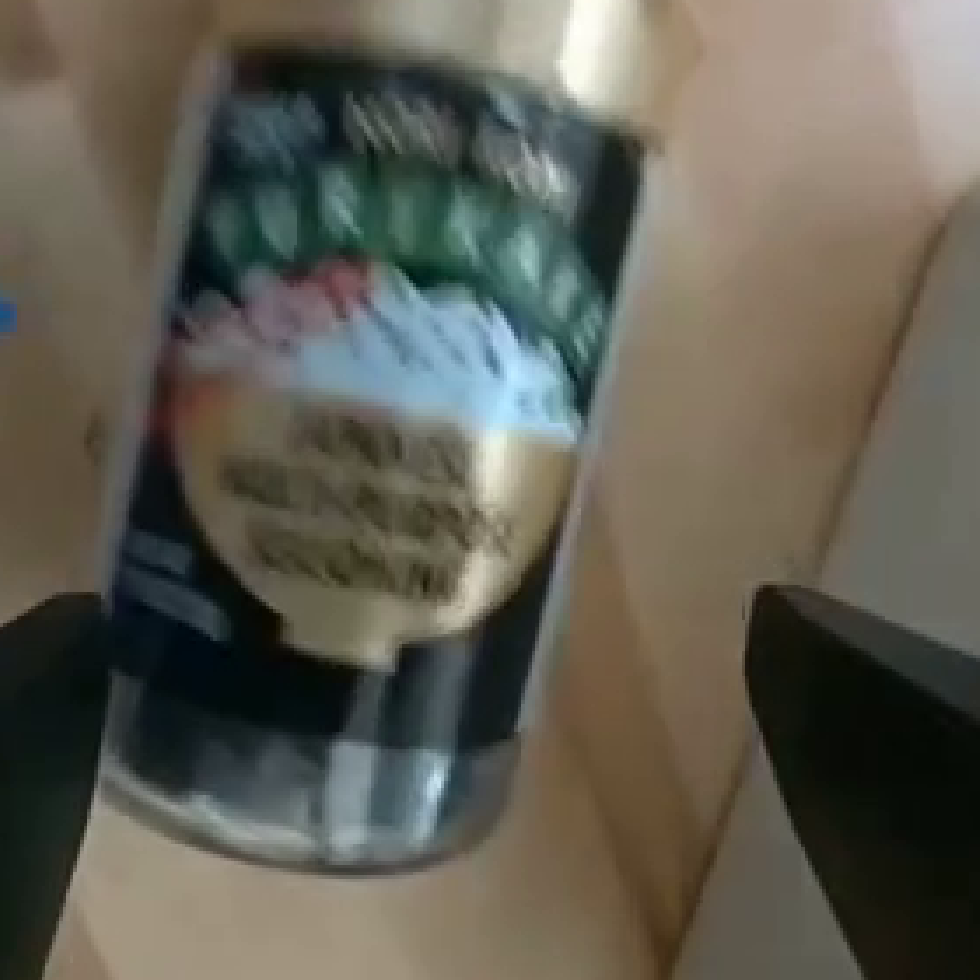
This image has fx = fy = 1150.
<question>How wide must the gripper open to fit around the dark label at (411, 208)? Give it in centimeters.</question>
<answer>about 4.7 cm</answer>
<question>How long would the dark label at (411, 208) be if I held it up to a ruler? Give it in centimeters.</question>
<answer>about 7.0 cm</answer>
